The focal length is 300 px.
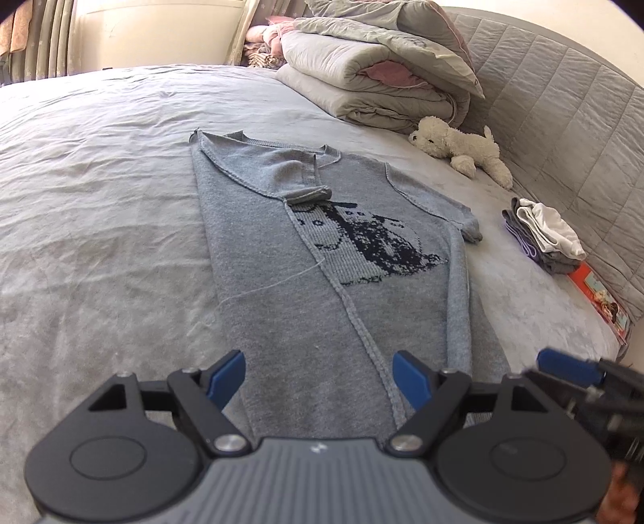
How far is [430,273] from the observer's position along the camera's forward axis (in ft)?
1.05

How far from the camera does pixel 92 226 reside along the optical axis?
0.776 ft

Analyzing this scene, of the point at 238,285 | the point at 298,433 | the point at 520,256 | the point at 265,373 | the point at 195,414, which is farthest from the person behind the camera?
the point at 520,256

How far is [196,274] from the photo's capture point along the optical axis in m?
0.24

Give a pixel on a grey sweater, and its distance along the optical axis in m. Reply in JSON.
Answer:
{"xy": [306, 306], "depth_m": 0.238}

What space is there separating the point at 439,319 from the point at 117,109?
0.75 m

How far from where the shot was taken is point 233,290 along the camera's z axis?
22.2 cm

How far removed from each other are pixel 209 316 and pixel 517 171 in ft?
3.17

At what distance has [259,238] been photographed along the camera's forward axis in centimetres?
27.8

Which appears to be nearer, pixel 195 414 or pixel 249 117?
pixel 195 414

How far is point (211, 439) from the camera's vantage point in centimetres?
5.9

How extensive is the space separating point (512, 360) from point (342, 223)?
248 mm

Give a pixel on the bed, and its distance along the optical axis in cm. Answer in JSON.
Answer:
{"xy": [101, 202], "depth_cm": 26.5}

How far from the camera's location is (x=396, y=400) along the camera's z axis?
7.63 inches

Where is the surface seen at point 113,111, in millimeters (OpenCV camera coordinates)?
(-456, -383, 473)

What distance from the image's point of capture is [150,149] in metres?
0.38

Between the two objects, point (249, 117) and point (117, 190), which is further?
point (249, 117)

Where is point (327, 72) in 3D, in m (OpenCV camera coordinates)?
(0.027, -0.609, 0.714)

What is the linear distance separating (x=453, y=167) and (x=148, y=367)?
31.12 inches
